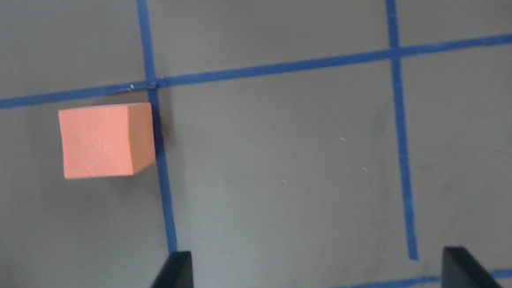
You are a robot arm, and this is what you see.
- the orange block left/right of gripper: left
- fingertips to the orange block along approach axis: 18.9 cm
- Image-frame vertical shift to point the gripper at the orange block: up
